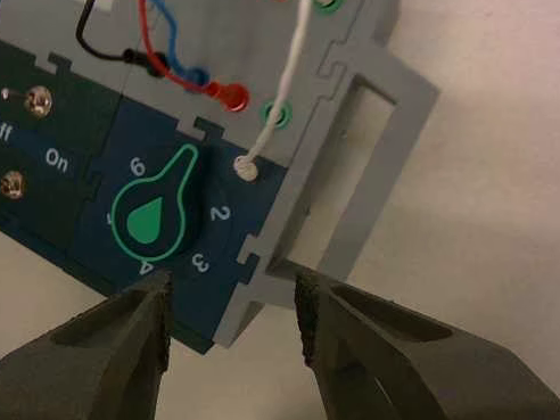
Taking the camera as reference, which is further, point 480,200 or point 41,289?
point 41,289

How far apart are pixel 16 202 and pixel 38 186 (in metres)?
0.020

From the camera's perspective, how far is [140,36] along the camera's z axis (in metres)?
0.246

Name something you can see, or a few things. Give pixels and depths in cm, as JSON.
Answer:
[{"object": "green knob", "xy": [155, 214], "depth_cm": 23.3}]

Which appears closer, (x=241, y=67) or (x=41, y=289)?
(x=241, y=67)

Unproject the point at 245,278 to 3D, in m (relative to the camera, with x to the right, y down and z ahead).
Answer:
(-0.018, 0.035, 0.248)

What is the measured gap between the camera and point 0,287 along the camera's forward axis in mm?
391

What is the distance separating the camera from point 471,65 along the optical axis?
298 mm

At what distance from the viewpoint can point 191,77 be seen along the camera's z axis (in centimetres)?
23.5

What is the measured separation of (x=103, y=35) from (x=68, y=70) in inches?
1.12

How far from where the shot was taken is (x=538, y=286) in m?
0.304

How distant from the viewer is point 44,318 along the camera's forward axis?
38.4 cm

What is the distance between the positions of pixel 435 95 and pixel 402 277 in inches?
5.33

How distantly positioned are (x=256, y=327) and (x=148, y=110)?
0.173 meters

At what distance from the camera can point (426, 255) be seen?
31.6cm

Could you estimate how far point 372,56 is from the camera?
0.224 m

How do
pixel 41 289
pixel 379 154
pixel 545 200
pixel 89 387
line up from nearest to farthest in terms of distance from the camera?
pixel 89 387, pixel 379 154, pixel 545 200, pixel 41 289

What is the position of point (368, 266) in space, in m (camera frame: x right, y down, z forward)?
(0.055, 0.037, 0.324)
